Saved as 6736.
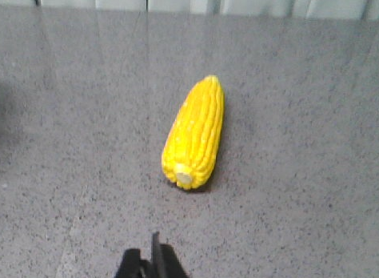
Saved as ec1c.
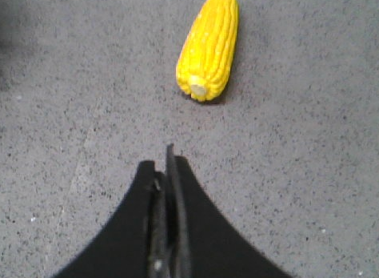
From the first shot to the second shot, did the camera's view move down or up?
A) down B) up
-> A
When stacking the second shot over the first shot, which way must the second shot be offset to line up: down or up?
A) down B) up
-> A
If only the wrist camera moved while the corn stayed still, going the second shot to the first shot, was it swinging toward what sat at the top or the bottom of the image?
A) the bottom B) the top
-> B
